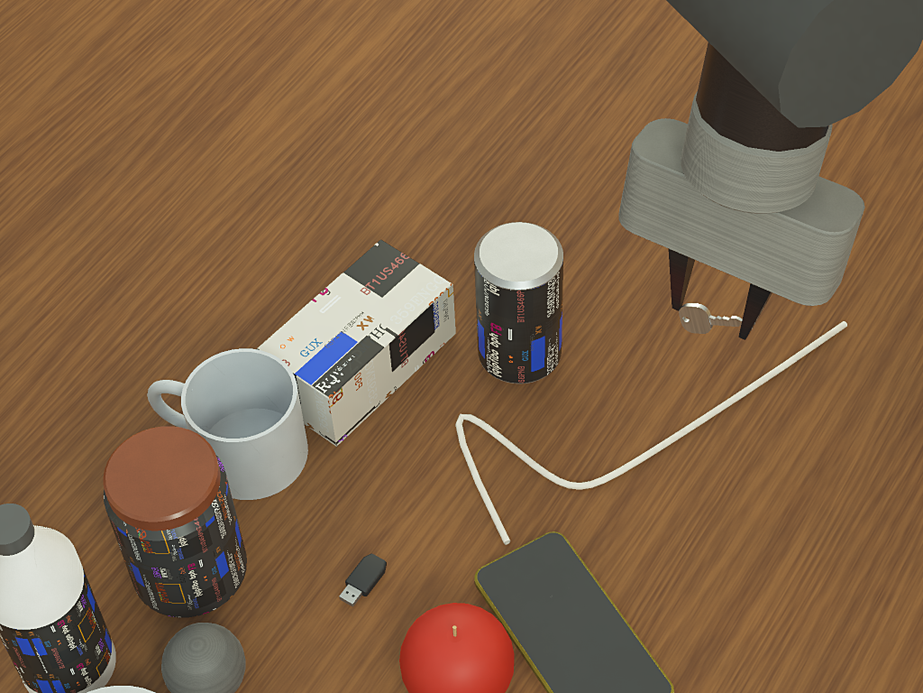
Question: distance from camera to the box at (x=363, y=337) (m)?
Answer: 1.29

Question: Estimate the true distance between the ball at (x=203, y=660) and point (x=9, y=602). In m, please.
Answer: 0.14

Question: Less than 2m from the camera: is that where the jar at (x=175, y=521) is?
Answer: yes

